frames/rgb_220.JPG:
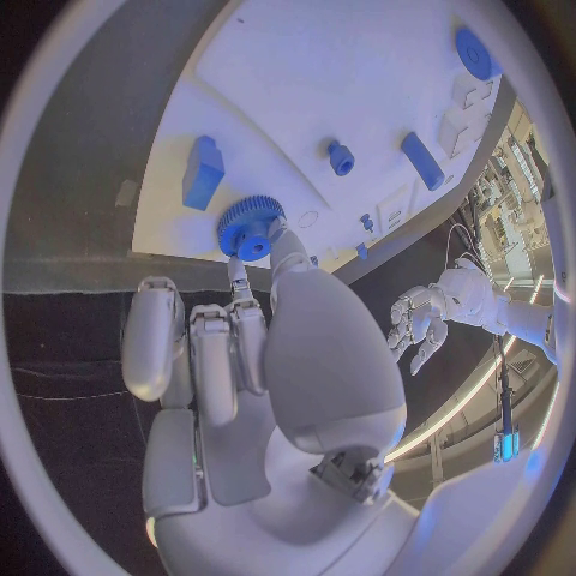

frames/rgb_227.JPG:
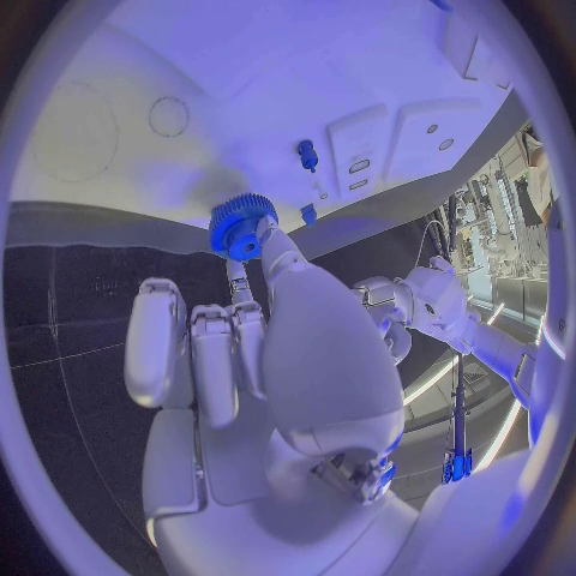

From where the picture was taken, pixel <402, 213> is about 14.2 in away.
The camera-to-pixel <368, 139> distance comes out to 4.5 in.
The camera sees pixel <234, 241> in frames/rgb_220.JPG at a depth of 5.0 in.
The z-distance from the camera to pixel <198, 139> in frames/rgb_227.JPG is 3.3 in.
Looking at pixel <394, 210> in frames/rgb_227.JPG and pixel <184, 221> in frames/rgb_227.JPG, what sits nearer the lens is pixel <184, 221> in frames/rgb_227.JPG.
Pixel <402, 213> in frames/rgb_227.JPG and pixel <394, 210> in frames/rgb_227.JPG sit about 2.6 in from each other.
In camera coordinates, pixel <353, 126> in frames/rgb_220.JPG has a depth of 2.9 in.
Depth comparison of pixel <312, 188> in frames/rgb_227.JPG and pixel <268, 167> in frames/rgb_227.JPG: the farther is pixel <312, 188> in frames/rgb_227.JPG.
